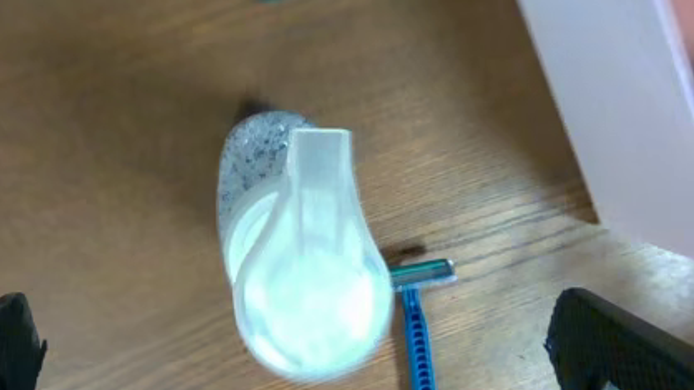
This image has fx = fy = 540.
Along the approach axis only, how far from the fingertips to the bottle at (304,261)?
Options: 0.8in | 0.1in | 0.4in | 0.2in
0.8in
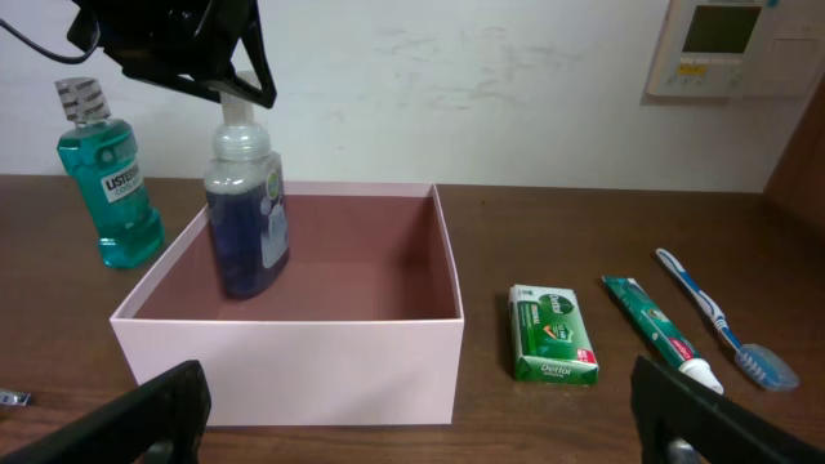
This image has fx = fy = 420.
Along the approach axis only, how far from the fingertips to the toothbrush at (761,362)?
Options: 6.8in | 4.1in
6.8in
